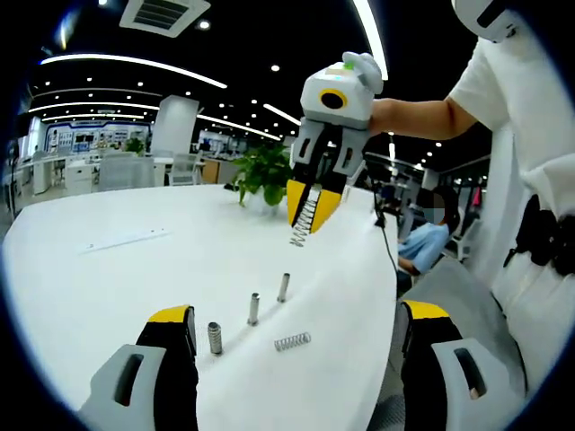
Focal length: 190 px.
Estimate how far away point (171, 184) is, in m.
2.45
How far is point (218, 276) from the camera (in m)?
0.35
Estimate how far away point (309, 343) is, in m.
0.24
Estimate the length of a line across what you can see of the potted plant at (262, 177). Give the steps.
Physical size: about 28.6 cm
Edge pixels: (262, 145), (262, 213)
Apparent size = 213 - 145 = 68 px
